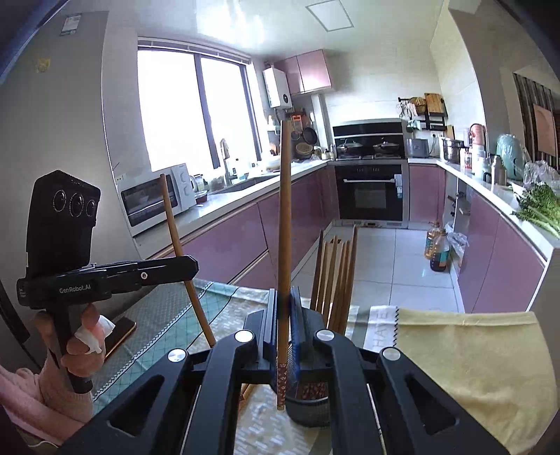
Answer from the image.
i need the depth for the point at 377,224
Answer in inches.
approx. 90.3 inches

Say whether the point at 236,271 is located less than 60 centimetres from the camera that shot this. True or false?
false

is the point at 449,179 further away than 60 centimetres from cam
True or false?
true

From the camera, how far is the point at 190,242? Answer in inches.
approx. 32.8 inches

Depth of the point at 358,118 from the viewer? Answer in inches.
approx. 90.4 inches

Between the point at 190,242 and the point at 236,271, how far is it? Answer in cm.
approx. 33.6 centimetres

